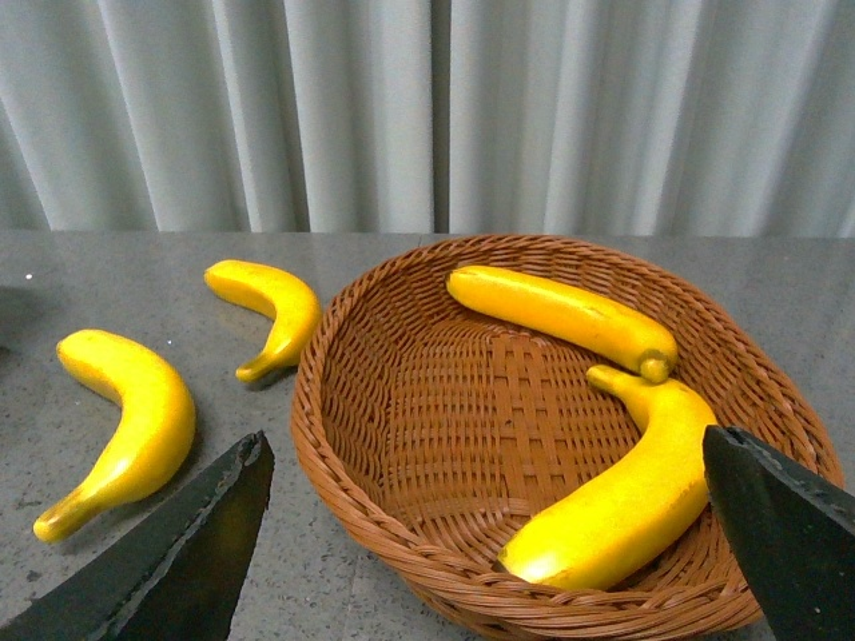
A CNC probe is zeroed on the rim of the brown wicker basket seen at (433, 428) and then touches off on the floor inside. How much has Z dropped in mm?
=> 56
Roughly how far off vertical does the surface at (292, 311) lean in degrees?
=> 78
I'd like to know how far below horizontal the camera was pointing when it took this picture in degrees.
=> 29
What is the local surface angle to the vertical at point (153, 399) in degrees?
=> 85
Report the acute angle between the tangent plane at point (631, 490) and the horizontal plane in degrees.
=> 3
